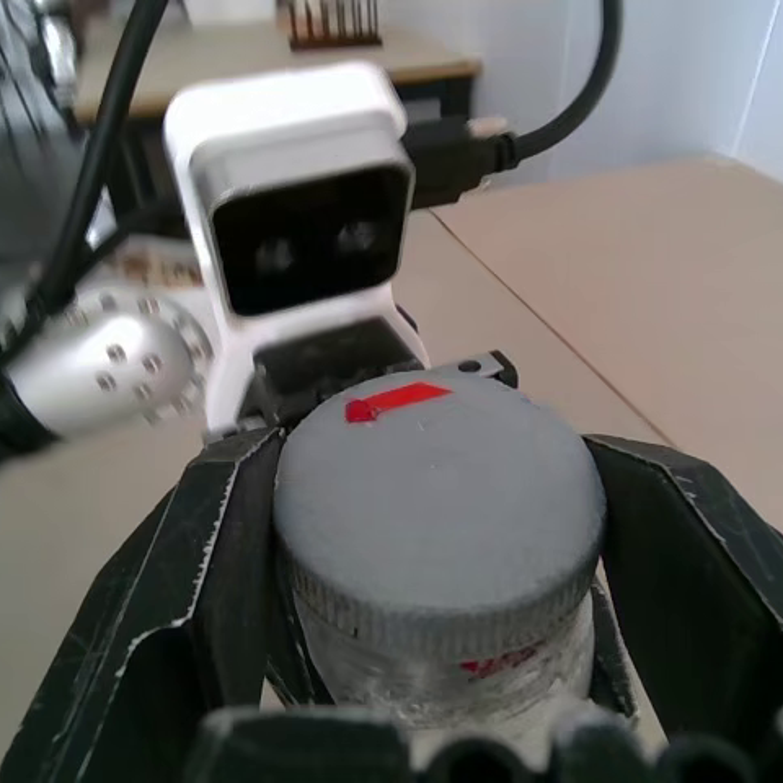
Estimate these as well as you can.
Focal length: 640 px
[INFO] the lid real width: 0.04 metres
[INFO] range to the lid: 0.09 metres
